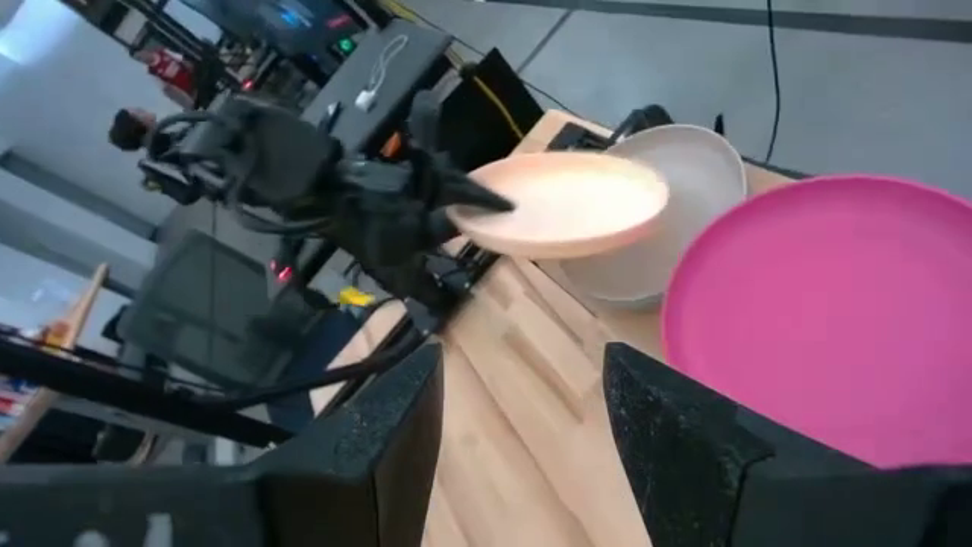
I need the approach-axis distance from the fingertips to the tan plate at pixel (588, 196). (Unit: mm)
363 mm.
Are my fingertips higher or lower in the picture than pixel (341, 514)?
Higher.
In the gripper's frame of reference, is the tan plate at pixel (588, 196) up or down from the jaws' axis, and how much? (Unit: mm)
36 mm down.
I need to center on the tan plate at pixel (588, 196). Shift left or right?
Right.
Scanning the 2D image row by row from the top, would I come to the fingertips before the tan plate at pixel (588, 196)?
No.
